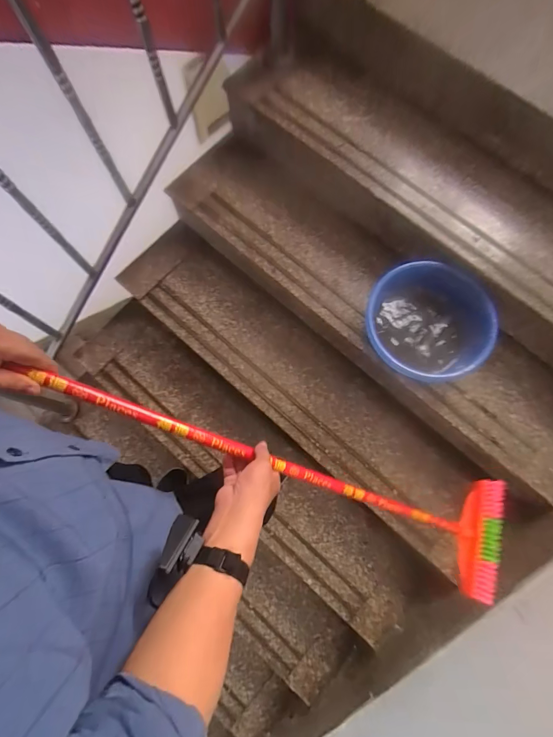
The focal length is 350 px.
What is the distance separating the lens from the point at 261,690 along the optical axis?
1150 mm

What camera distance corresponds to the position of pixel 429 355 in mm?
929

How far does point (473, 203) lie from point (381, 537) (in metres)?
0.978

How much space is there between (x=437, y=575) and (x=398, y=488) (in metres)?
0.280

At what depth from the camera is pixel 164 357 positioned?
4.068 feet

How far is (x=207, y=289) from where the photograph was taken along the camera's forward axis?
116.3cm

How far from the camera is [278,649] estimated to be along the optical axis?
42.95 inches

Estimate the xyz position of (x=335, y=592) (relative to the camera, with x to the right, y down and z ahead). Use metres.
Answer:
(0.183, 0.689, 1.015)

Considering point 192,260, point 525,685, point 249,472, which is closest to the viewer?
point 249,472

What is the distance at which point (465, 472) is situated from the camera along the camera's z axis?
101.9cm

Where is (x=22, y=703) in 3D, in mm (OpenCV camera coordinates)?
(-133, 177, 171)

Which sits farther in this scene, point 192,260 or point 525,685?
point 192,260

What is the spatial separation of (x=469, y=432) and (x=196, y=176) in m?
1.069

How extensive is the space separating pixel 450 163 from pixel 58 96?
2.974ft

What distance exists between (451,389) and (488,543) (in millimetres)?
381

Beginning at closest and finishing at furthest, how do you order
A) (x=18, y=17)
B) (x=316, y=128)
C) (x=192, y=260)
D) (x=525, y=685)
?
(x=18, y=17), (x=525, y=685), (x=316, y=128), (x=192, y=260)

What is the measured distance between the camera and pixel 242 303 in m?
1.151

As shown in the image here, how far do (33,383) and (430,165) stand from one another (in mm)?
1027

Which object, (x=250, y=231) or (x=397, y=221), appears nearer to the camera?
(x=397, y=221)

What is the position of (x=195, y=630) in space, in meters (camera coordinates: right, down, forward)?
(-0.079, 0.257, 0.323)

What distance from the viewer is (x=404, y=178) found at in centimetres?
92.4

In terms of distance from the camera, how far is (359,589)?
1.015 m

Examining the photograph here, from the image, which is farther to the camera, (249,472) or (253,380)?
(253,380)
